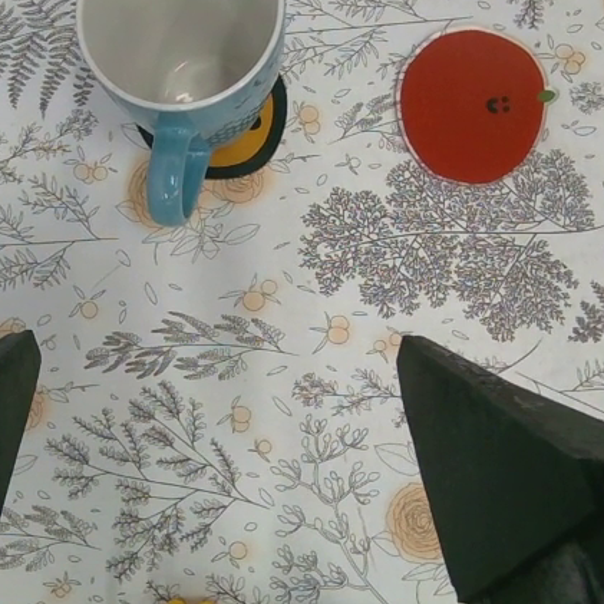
A gripper closing on the red coaster needs an opening of about 3in.
A straight line from the white-and-blue cup located at <181, 0> to the red coaster located at <472, 82> would be 6in long.
In this image, the depth of the red coaster is roughly 13in.
